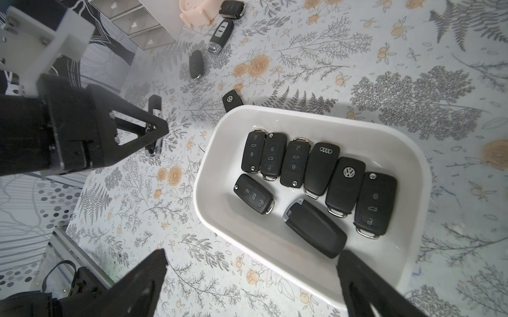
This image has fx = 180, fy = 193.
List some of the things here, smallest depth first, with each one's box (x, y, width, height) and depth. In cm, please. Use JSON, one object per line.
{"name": "black car key", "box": [354, 172, 43, 67], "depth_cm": 19.7}
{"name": "black car key", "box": [325, 157, 41, 61], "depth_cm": 21.4}
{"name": "black car key", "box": [283, 198, 64, 60], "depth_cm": 22.0}
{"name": "black car key", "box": [304, 142, 36, 57], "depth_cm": 23.1}
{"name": "black car key", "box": [280, 138, 30, 50], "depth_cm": 24.8}
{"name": "white plastic tray", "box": [194, 106, 237, 203], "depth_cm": 25.1}
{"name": "black car key", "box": [234, 174, 40, 40], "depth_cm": 26.6}
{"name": "black car key", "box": [260, 133, 27, 48], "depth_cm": 26.6}
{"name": "black car key", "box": [241, 129, 25, 44], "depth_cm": 28.6}
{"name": "black car key", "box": [222, 89, 21, 24], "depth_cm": 33.1}
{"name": "black car key", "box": [207, 18, 26, 36], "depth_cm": 39.2}
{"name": "black car key", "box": [189, 50, 15, 30], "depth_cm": 40.4}
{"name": "white drawer unit", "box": [90, 0, 93, 50], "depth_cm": 44.8}

